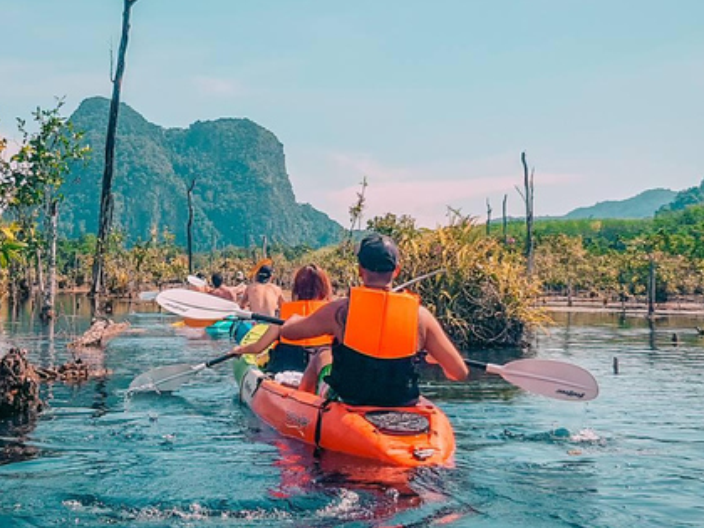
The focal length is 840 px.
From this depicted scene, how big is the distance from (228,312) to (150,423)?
1700mm

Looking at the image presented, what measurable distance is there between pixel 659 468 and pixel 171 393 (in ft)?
24.2

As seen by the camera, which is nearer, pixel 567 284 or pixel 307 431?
pixel 307 431

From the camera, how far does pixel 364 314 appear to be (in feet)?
23.1

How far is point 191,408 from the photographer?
37.5 feet

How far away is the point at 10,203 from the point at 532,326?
45.7 ft

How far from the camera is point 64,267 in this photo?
5877cm

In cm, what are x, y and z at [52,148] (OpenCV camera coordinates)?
(-860, -331, 2357)

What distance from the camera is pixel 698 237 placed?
2408 inches

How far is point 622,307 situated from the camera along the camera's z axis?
4184cm

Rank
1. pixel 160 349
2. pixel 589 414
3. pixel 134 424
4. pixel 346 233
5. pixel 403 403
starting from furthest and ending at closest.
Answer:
pixel 346 233
pixel 160 349
pixel 589 414
pixel 134 424
pixel 403 403

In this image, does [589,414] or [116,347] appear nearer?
[589,414]

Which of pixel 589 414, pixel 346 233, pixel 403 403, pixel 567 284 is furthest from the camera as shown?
pixel 567 284

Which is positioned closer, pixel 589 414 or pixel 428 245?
pixel 589 414

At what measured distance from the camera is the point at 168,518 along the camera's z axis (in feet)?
19.3

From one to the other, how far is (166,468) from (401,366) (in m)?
2.26

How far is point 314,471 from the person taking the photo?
23.6ft

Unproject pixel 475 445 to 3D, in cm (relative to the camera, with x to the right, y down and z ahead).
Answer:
(129, 191, 916)

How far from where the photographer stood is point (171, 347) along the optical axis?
1870 cm

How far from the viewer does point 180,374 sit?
982 centimetres

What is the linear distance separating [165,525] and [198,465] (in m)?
1.91

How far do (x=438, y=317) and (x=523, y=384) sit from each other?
1067cm

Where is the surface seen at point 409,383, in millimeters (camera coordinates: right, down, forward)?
(487, 1013, 7339)
